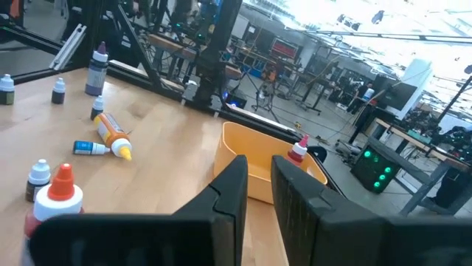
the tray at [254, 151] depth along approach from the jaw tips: 36 cm.
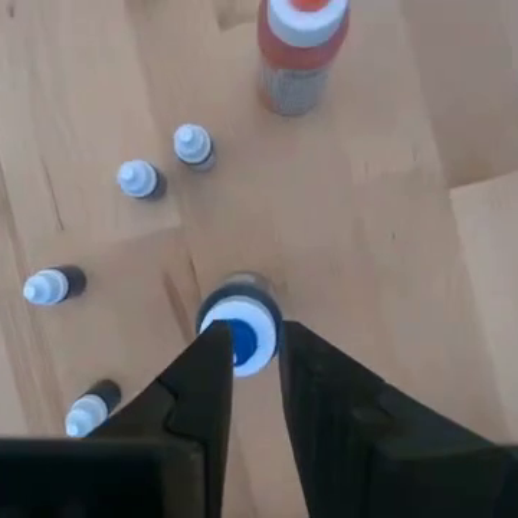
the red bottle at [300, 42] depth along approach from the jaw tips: 8 cm.
